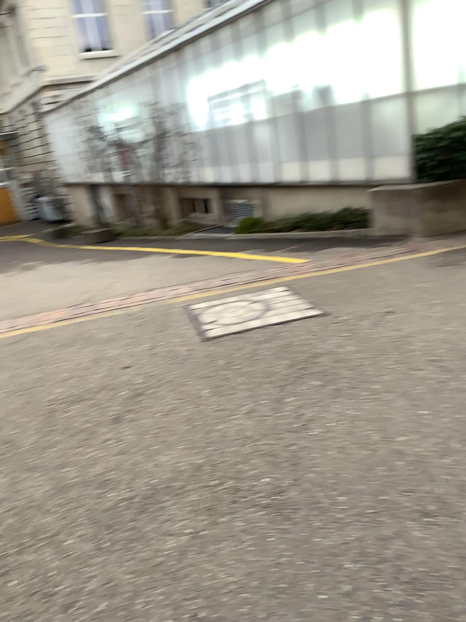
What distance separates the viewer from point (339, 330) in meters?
4.14

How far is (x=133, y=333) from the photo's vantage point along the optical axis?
4.73 m

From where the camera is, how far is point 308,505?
222cm

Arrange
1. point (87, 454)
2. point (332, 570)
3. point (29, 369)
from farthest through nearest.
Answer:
point (29, 369)
point (87, 454)
point (332, 570)

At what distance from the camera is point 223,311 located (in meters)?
4.97

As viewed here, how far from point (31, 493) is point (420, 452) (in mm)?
1938

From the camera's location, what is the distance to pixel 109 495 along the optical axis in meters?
2.47

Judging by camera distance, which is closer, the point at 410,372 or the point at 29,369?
the point at 410,372

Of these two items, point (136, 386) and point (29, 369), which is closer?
point (136, 386)

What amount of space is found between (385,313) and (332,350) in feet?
2.88

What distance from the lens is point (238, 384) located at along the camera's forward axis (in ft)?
11.3

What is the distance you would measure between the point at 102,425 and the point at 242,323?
1.76m

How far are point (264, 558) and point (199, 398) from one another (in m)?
1.45

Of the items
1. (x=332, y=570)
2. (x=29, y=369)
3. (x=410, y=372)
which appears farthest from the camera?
(x=29, y=369)

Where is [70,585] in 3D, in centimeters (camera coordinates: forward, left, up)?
(197, 62, -108)

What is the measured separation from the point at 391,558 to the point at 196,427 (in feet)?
4.49

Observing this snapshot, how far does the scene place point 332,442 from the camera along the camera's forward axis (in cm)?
264

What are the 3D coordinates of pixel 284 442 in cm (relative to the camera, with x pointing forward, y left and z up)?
(271, -28, -73)

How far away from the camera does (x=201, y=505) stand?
2.32 metres

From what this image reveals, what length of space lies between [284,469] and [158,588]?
83 cm

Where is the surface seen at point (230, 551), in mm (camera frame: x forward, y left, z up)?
(2033, 5, -979)

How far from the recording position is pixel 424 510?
6.89 ft
